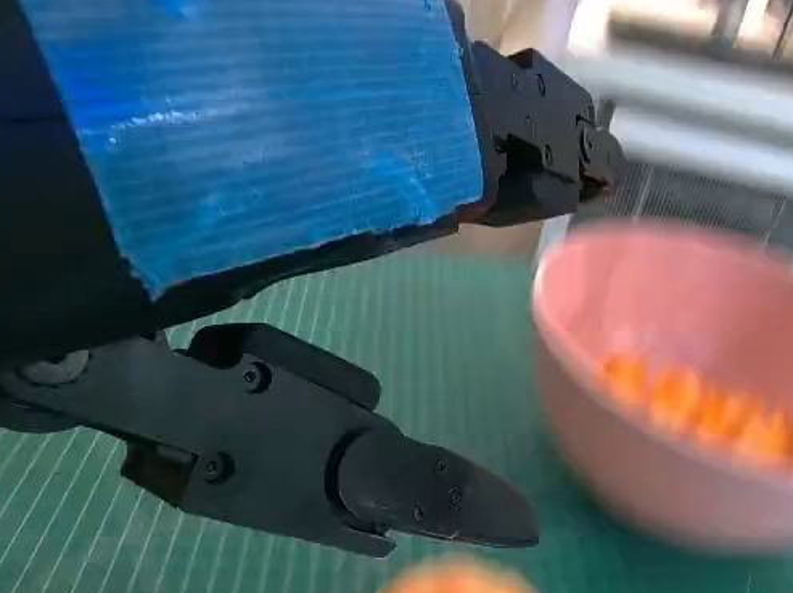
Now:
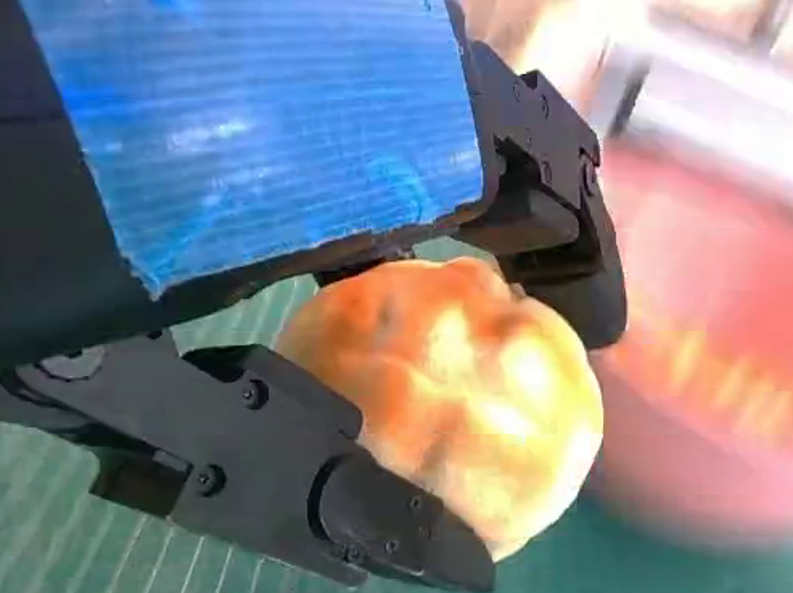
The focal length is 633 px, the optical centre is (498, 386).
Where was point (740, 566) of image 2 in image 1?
[754, 572]
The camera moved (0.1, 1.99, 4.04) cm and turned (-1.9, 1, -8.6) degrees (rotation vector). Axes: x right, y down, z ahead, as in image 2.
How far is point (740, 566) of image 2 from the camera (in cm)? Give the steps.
Same point in image 1: (754, 572)
Lens distortion: small
With the camera's turn undone = (754, 572) rotated by (1.9, -1, 8.6) degrees = (710, 583)
Parallax in x = 710 - 740 = -30 px
Pixels from centre = 710 - 498 = 212 px
Depth = (focal length * move right - pixels from centre * move ahead) / parallax = (633 * 0.1 - 212 * 4.04) / (-30) = (63.3 - 856.48) / (-30) = -793.18 / (-30) = 26.4 cm
